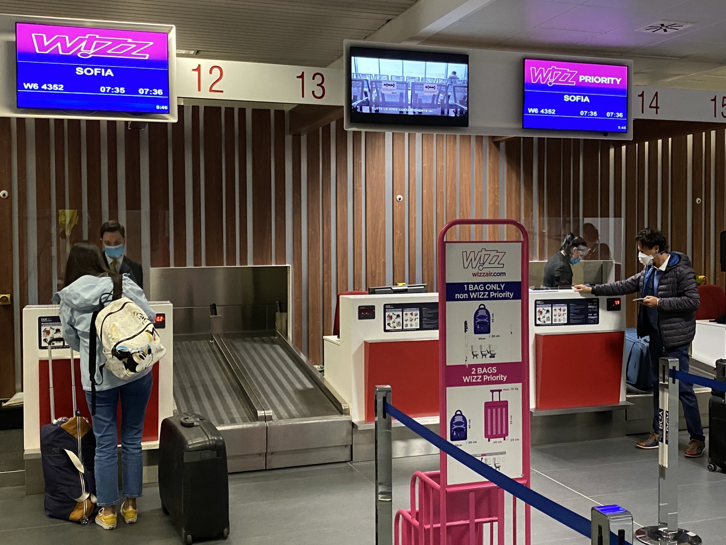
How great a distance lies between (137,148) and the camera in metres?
8.16

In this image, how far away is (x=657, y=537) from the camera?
4185 mm

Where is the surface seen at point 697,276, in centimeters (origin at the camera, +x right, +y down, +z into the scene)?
(383, 5, 876)

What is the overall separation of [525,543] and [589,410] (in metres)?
3.06

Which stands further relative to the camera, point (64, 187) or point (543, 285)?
point (64, 187)

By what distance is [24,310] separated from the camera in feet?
16.9

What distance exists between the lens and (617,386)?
6517 millimetres

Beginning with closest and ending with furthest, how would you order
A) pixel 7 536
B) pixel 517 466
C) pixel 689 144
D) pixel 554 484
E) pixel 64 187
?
1. pixel 517 466
2. pixel 7 536
3. pixel 554 484
4. pixel 64 187
5. pixel 689 144

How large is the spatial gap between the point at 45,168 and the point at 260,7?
10.3 feet

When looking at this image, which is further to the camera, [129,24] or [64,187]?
[64,187]

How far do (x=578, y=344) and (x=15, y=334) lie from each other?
551cm

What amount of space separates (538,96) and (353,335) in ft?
7.57

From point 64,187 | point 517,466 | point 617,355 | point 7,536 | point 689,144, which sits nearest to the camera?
point 517,466

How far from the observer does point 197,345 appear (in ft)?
25.7

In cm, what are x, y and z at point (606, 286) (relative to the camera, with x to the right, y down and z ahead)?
(203, 12, 638)

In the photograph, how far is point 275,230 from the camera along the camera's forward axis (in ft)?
28.7

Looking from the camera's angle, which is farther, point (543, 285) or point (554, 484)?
point (543, 285)

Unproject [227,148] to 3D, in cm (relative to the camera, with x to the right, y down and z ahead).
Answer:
(-150, -138, 849)

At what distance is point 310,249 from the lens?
887 cm

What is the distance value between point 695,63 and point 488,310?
565cm

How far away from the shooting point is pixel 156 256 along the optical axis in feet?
25.9

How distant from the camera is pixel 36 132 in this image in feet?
25.3

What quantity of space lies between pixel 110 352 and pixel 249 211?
456cm
